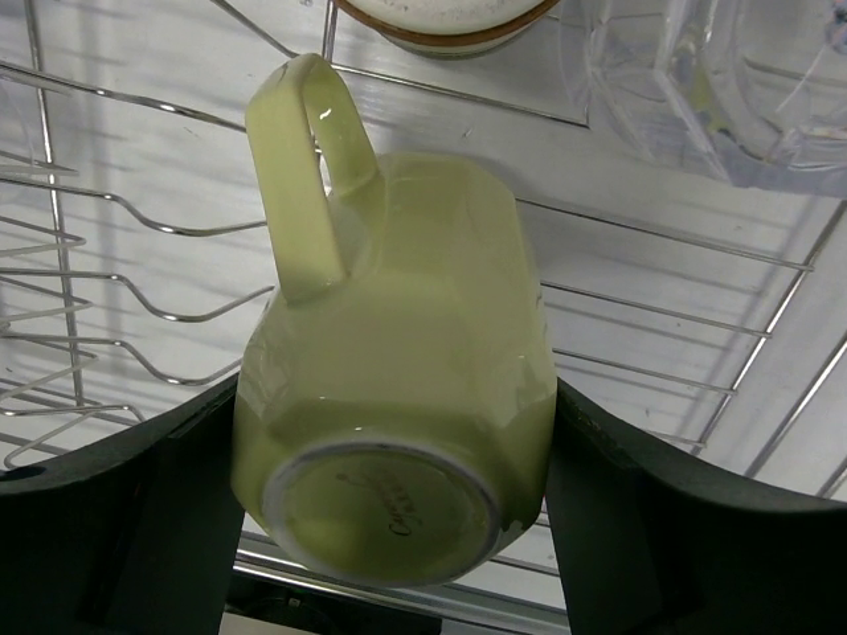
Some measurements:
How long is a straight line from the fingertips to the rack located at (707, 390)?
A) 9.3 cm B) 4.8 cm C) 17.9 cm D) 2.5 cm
C) 17.9 cm
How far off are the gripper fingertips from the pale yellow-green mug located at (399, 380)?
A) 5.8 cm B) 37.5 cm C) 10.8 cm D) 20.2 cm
A) 5.8 cm
